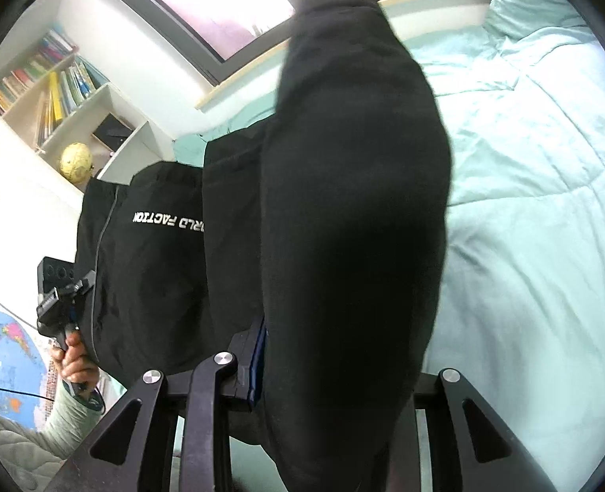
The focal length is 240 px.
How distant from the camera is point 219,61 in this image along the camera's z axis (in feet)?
2.772

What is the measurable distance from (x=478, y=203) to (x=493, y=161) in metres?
0.100

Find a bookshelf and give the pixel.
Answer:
(52,89)

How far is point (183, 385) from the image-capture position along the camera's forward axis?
0.221ft

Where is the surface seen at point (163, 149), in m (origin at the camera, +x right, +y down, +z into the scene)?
(-0.797, -0.563, 1.183)

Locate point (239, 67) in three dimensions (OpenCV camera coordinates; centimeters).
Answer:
(-27.5, -80.0, 85.8)

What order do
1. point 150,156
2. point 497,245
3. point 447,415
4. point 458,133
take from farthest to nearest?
1. point 150,156
2. point 458,133
3. point 497,245
4. point 447,415

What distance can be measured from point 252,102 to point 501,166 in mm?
963

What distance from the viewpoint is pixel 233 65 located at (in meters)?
0.857

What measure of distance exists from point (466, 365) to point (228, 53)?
1279mm

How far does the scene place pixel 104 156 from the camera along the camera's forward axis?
89.4 cm

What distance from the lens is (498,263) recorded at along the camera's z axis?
0.777 feet

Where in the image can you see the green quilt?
[538, 184]

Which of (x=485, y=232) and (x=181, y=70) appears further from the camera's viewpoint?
(x=181, y=70)

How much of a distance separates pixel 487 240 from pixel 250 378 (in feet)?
1.095

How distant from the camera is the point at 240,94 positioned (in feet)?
2.953

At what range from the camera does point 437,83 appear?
1.557 ft

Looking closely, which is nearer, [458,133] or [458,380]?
[458,380]

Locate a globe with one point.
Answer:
[77, 161]

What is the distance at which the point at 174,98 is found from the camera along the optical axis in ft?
2.983
